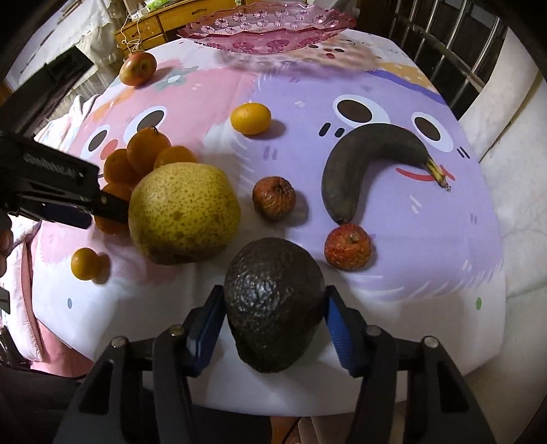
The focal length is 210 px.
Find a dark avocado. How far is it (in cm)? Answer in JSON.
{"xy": [274, 284], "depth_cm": 9.3}
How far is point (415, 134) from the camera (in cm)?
18.0
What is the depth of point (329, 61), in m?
0.225
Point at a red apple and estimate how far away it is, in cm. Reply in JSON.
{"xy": [348, 242], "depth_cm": 12.4}
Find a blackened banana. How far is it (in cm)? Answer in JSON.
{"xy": [371, 142], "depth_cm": 14.9}
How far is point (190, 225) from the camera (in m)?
0.099
